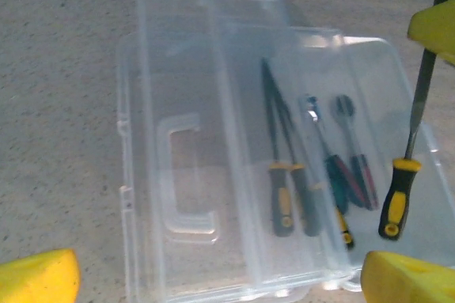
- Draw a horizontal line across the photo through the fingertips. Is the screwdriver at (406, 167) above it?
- Yep
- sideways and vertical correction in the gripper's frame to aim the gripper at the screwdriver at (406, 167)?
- Right by 0.124 m, then down by 0.027 m
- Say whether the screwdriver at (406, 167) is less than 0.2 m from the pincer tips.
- Yep
